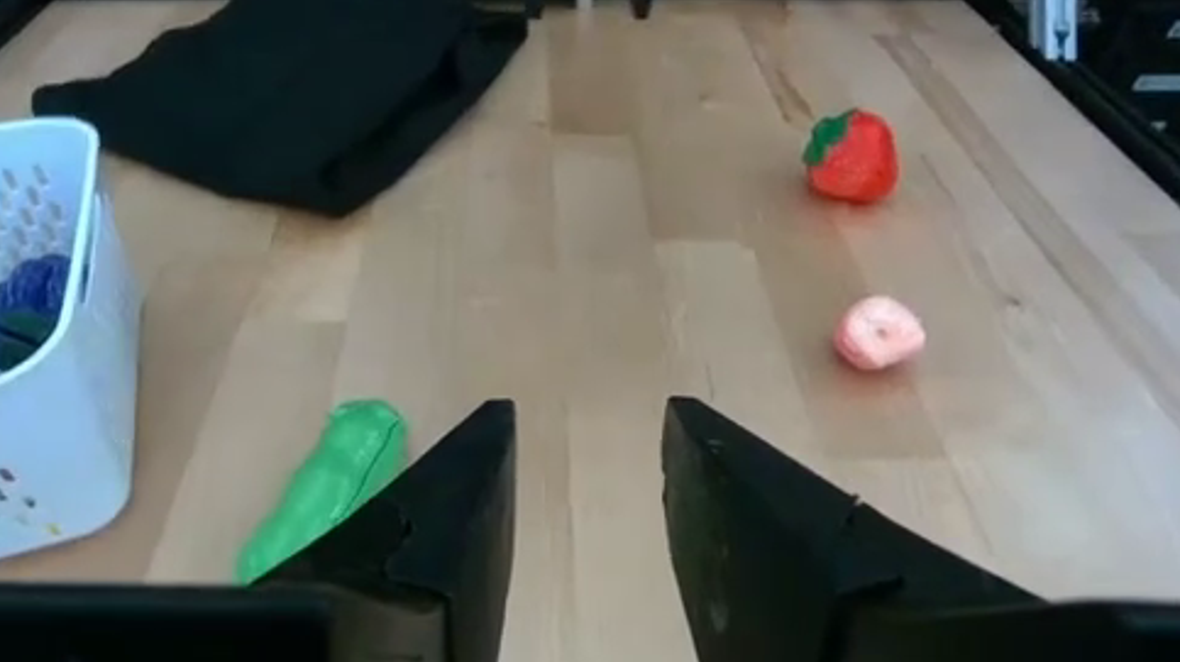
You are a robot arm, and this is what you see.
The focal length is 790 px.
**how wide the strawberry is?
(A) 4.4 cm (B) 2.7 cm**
(A) 4.4 cm

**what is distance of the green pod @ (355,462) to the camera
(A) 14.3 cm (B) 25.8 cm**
(B) 25.8 cm

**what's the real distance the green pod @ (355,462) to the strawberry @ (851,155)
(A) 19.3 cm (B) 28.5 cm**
(B) 28.5 cm

